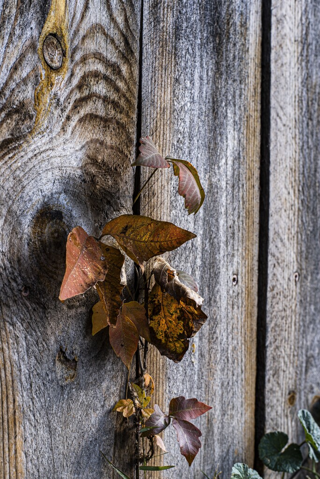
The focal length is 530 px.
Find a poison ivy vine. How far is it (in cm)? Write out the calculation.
Position in the image: (150, 311)
Edge pixels: (141, 139), (157, 469)
Span in the image = √((157 - 141)² + (469 - 139)²) = 330 px
Physical span ≈ 23.5 cm
Distance from the camera = focal length × physical span / span in the image = 530 × 23.5 / 330 = 37.7 cm
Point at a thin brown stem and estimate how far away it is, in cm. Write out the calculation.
Position in the image: (144, 185)
Edge pixels: (132, 205), (156, 168)
Span in the image = √((156 - 132)² + (205 - 168)²) = 44 px
Physical span ≈ 3.4 cm
Distance from the camera = focal length × physical span / span in the image = 530 × 3.4 / 44 = 41.0 cm
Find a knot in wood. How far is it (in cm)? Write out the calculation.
Position in the image: (53, 52)
Edge pixels: (48, 34), (56, 69)
Span in the image = √((56 - 48)² + (69 - 34)²) = 36 px
Physical span ≈ 2.5 cm
Distance from the camera = focal length × physical span / span in the image = 530 × 2.5 / 36 = 36.8 cm
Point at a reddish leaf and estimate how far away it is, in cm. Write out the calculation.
Position in the image: (145, 236)
Edge pixels: (102, 232), (195, 236)
Span in the image = √((195 - 102)² + (236 - 232)²) = 93 px
Physical span ≈ 6.4 cm
Distance from the camera = focal length × physical span / span in the image = 530 × 6.4 / 93 = 36.5 cm
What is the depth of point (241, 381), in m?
0.51
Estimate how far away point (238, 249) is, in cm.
50.6
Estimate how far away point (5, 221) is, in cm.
35.0
